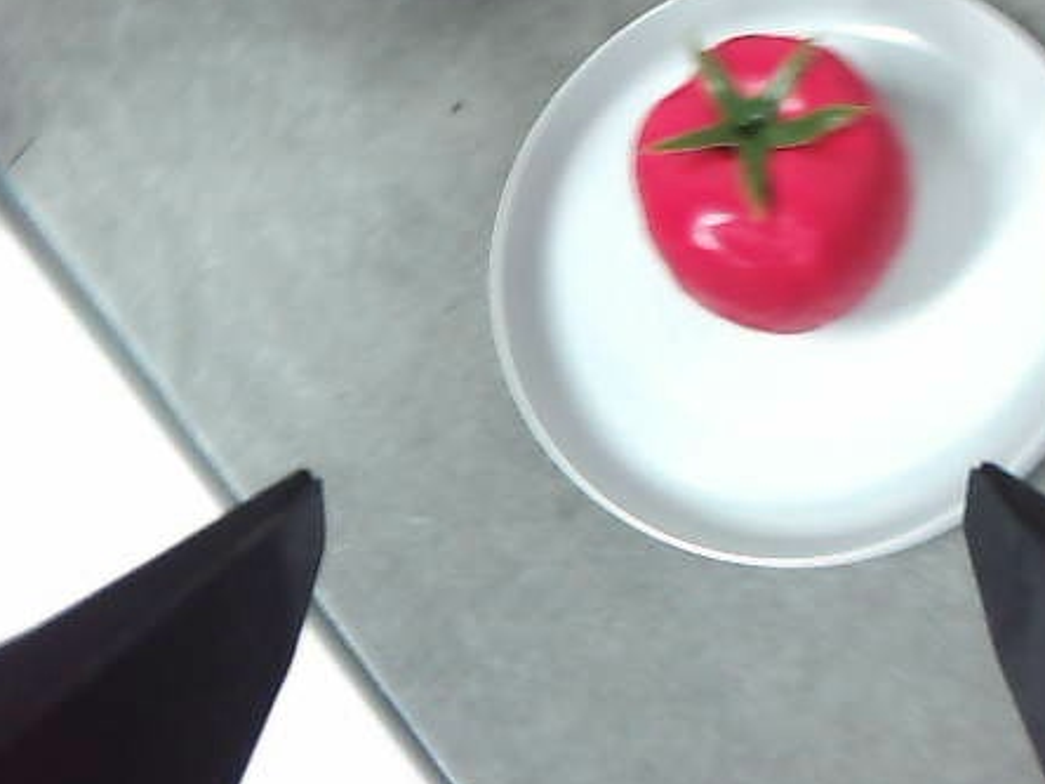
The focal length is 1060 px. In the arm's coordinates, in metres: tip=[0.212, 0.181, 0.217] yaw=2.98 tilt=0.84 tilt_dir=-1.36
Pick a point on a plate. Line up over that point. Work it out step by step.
Plate: at (980, 392)
Where the gripper would land: (901, 614)
Gap right in the picture ≈ 0.027 m
Gap up in the picture ≈ 0.058 m
Picture right, in the arm's axes = (cos(yaw), sin(yaw)) = (cos(2.98), sin(2.98)) = (-0.987, 0.161)
Picture up, in the arm's axes = (-sin(yaw), cos(yaw)) = (-0.161, -0.987)
Move = gap right * picture right + gap up * picture up = 0.027 * (-0.987, 0.161) + 0.058 * (-0.161, -0.987) = (-0.036, -0.053) m
New position = tip + move = (0.212, 0.181) + (-0.036, -0.053) = (0.176, 0.128) m
Distance to move = sqrt((-0.036)^2 + (-0.053)^2) = 0.064 m
Lined up before moving (within 0.02 m)? 0.064 >= 0.02, so no
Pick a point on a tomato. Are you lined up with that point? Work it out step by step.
Tomato: at (773, 182)
Where the gripper would land: (901, 614)
Gap right in the picture ≈ -0.016 m
Gap up in the picture ≈ 0.103 m
Picture right, in the arm's axes = (cos(yaw), sin(yaw)) = (cos(2.98), sin(2.98)) = (-0.987, 0.161)
Picture up, in the arm's axes = (-sin(yaw), cos(yaw)) = (-0.161, -0.987)
Move = gap right * picture right + gap up * picture up = -0.016 * (-0.987, 0.161) + 0.103 * (-0.161, -0.987) = (-0.001, -0.104) m
New position = tip + move = (0.212, 0.181) + (-0.001, -0.104) = (0.211, 0.077) m
Distance to move = sqrt((-0.001)^2 + (-0.104)^2) = 0.104 m
Lined up (within 0.02 m)? 0.104 >= 0.02, so no
